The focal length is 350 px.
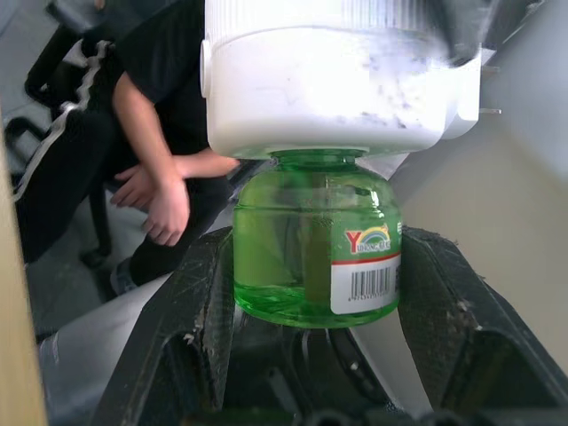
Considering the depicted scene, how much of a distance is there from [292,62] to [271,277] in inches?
1.75

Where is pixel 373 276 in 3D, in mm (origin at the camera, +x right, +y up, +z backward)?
(20, -15, -76)

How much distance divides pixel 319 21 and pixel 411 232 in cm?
5.3

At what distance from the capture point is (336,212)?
7.3 centimetres

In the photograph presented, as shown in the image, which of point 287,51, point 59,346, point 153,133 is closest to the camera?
point 287,51

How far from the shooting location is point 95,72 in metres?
0.763

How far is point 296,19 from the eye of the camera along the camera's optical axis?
63 millimetres

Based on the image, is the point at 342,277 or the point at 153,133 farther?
the point at 153,133

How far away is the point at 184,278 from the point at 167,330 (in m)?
0.014

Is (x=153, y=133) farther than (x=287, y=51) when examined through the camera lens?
Yes

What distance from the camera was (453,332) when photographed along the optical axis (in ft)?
0.207

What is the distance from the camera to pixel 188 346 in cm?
6.0

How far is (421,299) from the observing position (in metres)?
0.076

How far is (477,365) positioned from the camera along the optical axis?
61 mm

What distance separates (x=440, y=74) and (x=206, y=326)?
0.212ft

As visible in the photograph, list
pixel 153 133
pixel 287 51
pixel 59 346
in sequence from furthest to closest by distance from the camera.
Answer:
pixel 153 133 > pixel 59 346 > pixel 287 51

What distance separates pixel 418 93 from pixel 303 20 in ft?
0.083

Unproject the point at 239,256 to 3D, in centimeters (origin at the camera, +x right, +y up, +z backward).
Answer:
(-1.0, -1.1, -8.3)

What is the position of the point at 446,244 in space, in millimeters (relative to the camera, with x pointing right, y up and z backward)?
(37, -8, -79)

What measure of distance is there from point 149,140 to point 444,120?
0.704m

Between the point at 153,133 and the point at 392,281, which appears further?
the point at 153,133

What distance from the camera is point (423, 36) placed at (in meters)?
0.065

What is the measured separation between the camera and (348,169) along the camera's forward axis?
0.077m
